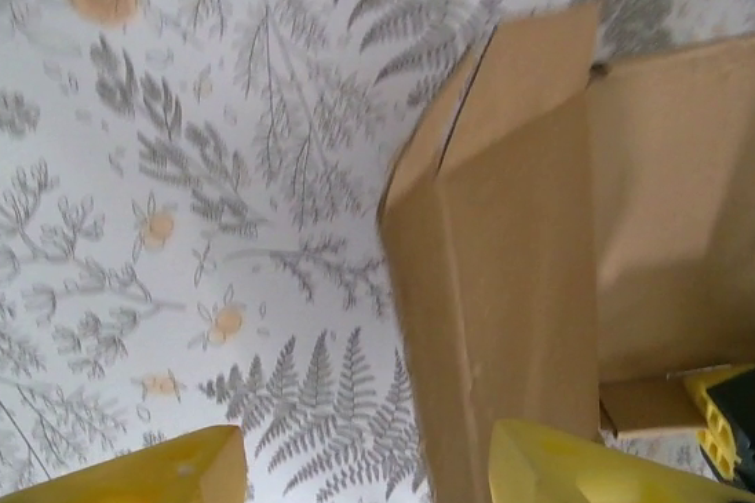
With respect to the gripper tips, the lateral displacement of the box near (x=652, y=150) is 0.155 meters to the right.
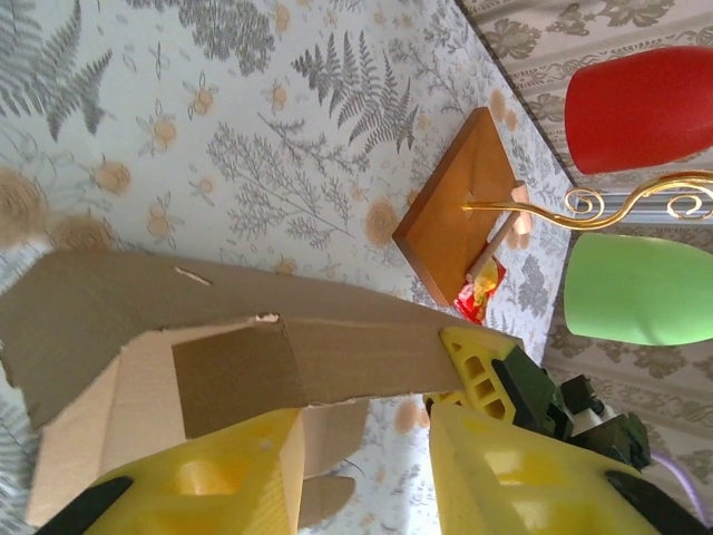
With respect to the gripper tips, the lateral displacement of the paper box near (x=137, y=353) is 0.144 meters to the left.
